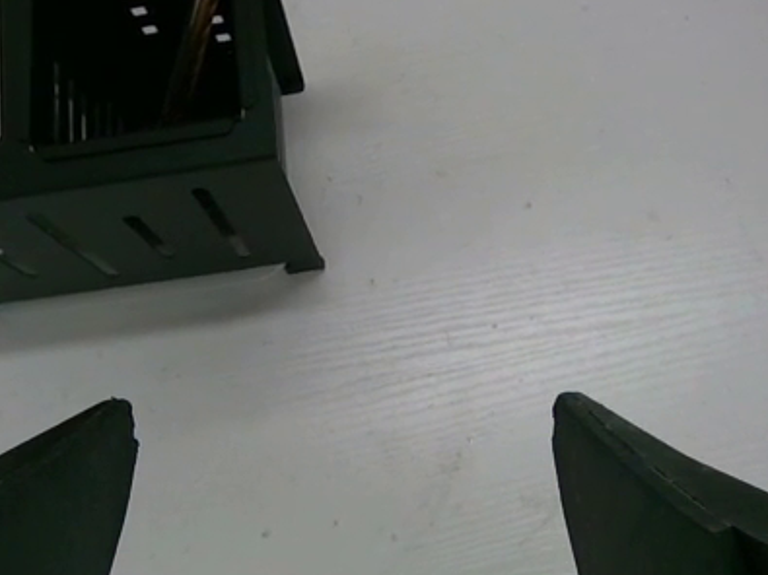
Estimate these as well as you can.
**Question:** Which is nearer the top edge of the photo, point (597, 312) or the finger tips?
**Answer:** point (597, 312)

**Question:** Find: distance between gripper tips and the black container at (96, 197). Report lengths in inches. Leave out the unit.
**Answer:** 6.4

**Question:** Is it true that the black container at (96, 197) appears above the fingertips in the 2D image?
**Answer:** yes

